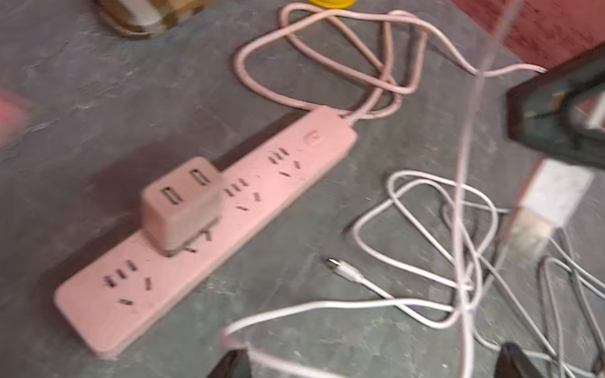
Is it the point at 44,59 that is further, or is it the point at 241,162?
the point at 44,59

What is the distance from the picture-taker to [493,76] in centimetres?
51.6

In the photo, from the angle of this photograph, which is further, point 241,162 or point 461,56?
point 461,56

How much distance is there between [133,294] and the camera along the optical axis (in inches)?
10.43

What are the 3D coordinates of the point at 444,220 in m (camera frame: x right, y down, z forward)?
(0.134, 0.027, 0.382)

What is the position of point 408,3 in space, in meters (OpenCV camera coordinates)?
(0.149, -0.245, 0.544)

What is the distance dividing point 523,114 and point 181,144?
28.9 centimetres

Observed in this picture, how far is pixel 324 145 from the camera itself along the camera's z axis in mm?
351

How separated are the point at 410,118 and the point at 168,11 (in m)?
0.25

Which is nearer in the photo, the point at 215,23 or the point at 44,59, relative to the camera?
the point at 44,59

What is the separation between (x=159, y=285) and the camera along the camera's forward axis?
0.27 meters

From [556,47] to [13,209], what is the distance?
2.241 feet

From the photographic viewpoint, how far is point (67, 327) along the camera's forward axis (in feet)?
0.91

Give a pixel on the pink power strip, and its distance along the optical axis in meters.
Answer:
[284,174], 0.327 meters

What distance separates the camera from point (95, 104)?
348 millimetres

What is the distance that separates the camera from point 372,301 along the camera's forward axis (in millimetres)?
325

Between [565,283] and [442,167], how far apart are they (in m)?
0.16

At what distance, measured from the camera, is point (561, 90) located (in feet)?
0.34

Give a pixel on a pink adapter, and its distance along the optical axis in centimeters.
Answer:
(180, 205), 24.6 centimeters
